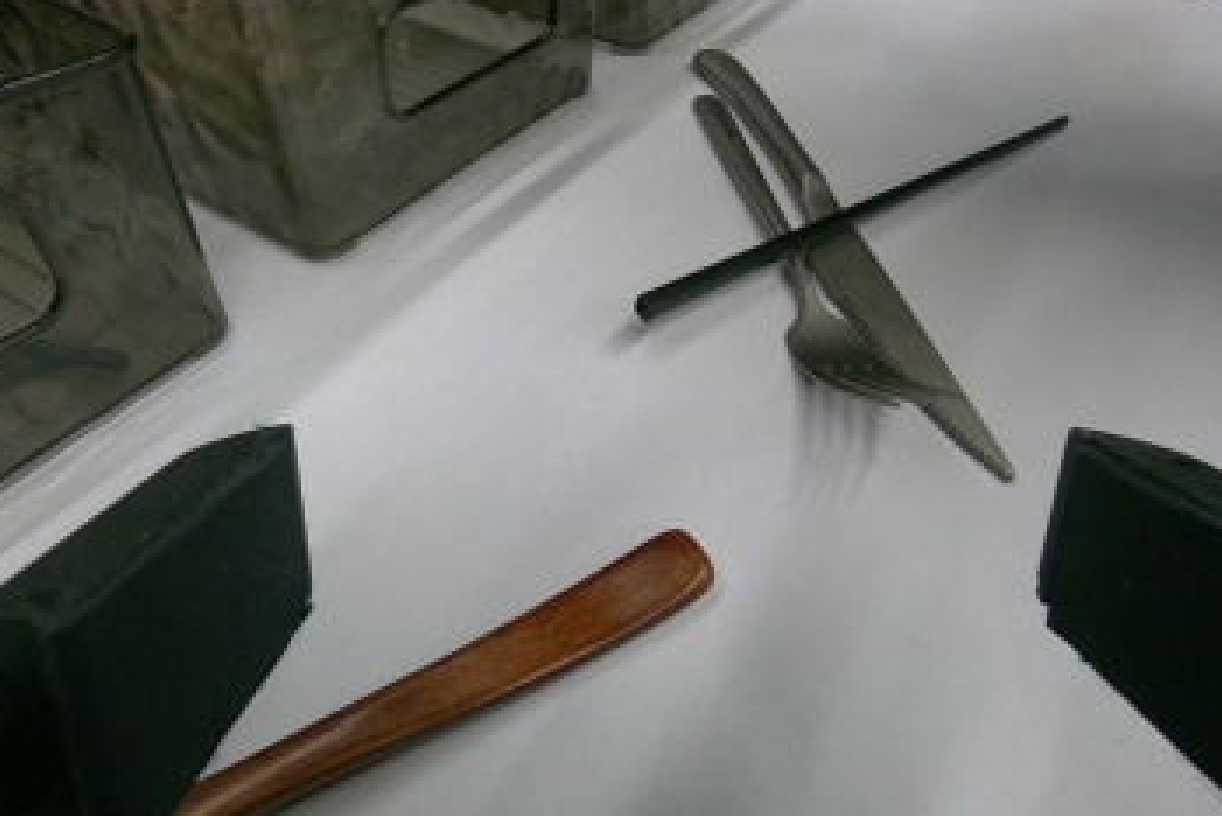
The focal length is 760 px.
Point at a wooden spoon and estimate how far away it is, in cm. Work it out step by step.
Pixel: (474, 674)
Opposite edges: (426, 666), (456, 722)
Span in the image = √((456 - 426)² + (722 - 666)²) = 64 px
True span ≈ 1.2 cm
Distance from the camera = focal length · true span / span in the image = 760 · 1.2 / 64 = 14.2 cm
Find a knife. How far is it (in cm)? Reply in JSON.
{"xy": [894, 341], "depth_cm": 21.7}
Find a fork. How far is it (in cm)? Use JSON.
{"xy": [817, 334], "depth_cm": 21.7}
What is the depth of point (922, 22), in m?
0.38
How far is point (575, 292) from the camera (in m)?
0.23
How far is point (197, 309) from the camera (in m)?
0.19
